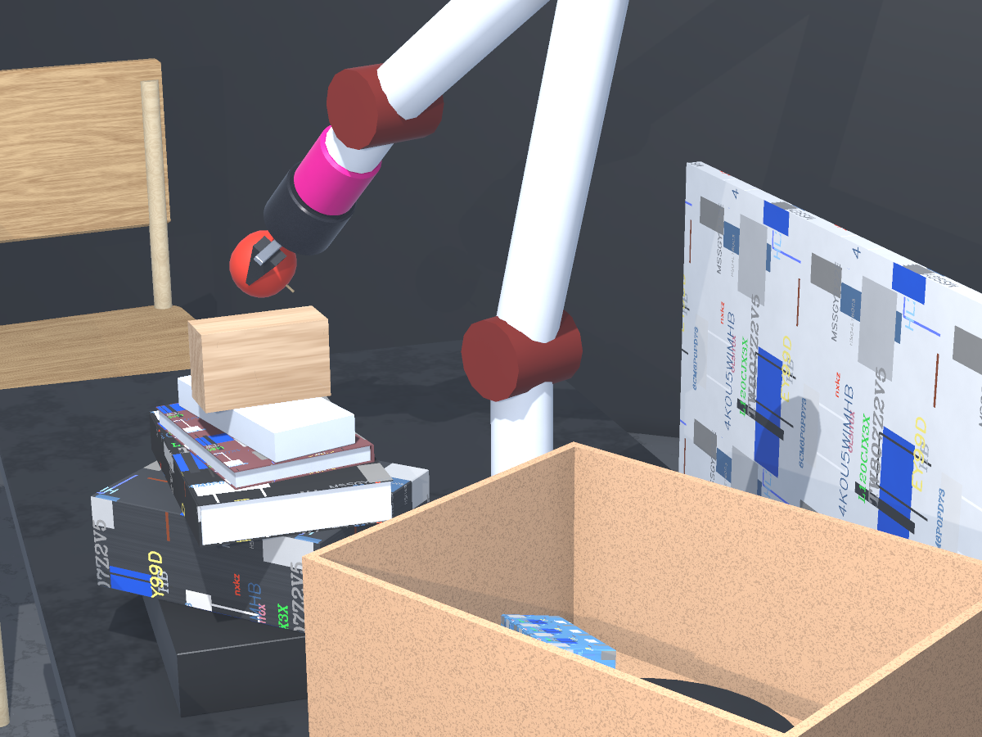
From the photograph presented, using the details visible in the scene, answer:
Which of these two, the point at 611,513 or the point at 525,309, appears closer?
the point at 611,513

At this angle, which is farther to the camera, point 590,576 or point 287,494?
point 590,576

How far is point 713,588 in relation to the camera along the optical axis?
1476 mm

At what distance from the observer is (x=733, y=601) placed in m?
1.466

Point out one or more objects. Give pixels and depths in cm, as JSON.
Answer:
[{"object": "block", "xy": [259, 359], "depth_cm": 150.9}]

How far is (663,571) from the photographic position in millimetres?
1506

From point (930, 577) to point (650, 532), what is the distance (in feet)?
0.804

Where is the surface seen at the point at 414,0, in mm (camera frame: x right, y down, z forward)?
(-147, -707, 3682)

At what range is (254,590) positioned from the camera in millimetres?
1491

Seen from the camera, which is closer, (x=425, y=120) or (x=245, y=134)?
(x=425, y=120)

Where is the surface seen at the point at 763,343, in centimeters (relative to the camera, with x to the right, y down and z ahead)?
(32.2, -3.0, 226.8)

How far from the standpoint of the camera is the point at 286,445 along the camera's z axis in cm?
147.1

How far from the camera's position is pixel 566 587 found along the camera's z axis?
1568mm

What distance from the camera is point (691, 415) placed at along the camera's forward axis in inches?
98.16

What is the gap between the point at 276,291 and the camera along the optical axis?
1.932m

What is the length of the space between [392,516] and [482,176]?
225.5cm

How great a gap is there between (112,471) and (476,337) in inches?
19.44

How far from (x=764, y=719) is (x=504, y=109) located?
240.7 cm
